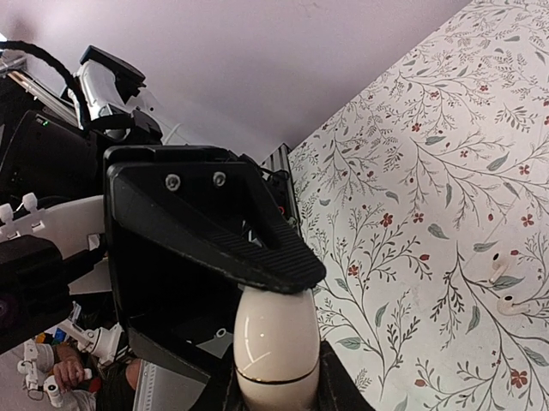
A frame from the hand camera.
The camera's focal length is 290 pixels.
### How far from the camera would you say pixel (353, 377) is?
0.26 m.

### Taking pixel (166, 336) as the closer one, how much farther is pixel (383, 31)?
0.45 m.

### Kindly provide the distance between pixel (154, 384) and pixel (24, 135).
0.63 m.

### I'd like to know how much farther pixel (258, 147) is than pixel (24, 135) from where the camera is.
0.62 m.

